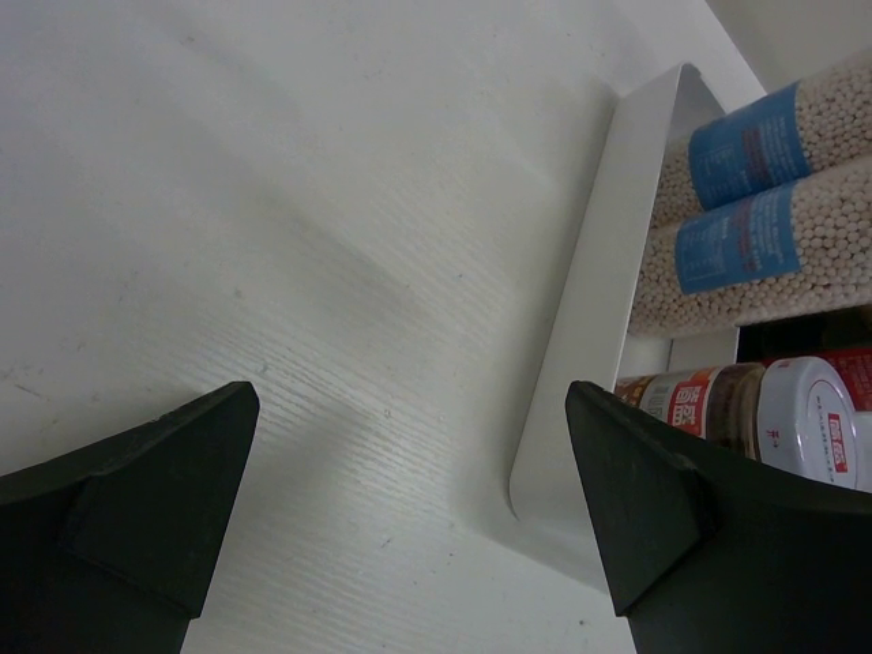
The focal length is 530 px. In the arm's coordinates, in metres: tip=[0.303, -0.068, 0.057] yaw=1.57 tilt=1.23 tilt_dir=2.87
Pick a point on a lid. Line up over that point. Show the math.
Lid: at (807, 432)
Going straight down, the gripper lands at: (333, 408)
Error right in the image ≈ 0.124 m
Error up in the image ≈ -0.009 m
Image right, in the arm's axes = (cos(yaw), sin(yaw)) = (cos(1.57), sin(1.57)) = (0.001, 1.000)
Image up, in the arm's axes = (-sin(yaw), cos(yaw)) = (-1.000, 0.001)
Move = error right × image right + error up × image up = 0.124 × (0.001, 1.000) + (-0.009) × (-1.000, 0.001) = (0.009, 0.124) m
Goal = tip + move = (0.303, -0.068) + (0.009, 0.124) = (0.312, 0.056) m
Length of the move = √(0.009² + 0.124²) = 0.124 m
Lined up before the move (within 0.02 m)? 0.124 ≥ 0.02, so no
